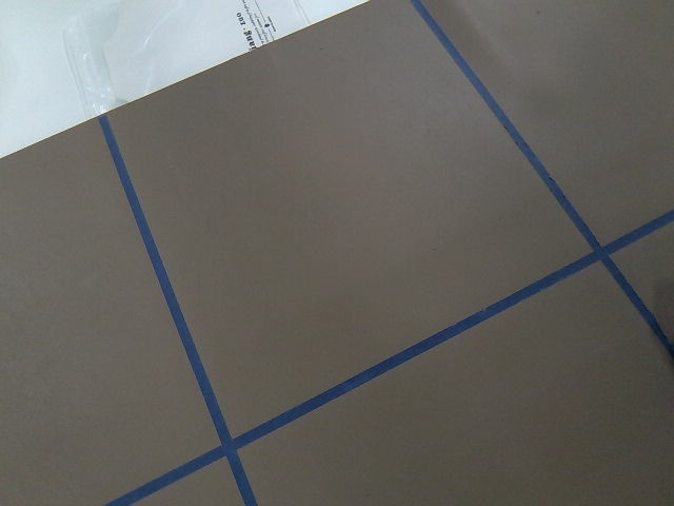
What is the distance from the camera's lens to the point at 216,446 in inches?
17.34

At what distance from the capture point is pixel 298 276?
1.609ft

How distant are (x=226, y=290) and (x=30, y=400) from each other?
20.9cm

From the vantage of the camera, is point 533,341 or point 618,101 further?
point 618,101

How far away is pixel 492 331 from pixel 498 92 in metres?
0.274

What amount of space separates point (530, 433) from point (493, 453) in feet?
0.123

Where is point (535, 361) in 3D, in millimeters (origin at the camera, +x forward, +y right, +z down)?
(452, 182, 97)

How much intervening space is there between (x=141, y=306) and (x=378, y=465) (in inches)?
10.74

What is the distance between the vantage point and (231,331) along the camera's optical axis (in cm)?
47.5

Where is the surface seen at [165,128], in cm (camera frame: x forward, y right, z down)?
(55.7, -19.5, -14.5)

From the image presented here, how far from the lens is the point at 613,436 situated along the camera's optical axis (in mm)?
427

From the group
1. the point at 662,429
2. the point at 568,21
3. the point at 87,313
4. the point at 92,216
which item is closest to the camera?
the point at 662,429

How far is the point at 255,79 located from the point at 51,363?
373 mm

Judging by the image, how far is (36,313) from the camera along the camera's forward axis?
19.28 inches

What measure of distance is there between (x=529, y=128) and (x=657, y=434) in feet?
1.062

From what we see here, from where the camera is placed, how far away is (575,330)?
46.0 cm

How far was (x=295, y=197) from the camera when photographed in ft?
1.707

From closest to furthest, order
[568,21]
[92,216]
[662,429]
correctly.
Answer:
[662,429] < [92,216] < [568,21]

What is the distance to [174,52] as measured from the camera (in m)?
0.722

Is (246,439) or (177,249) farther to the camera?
(177,249)

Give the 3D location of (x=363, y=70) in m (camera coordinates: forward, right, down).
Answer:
(0.572, 0.031, -0.217)

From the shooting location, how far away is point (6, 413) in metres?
0.458
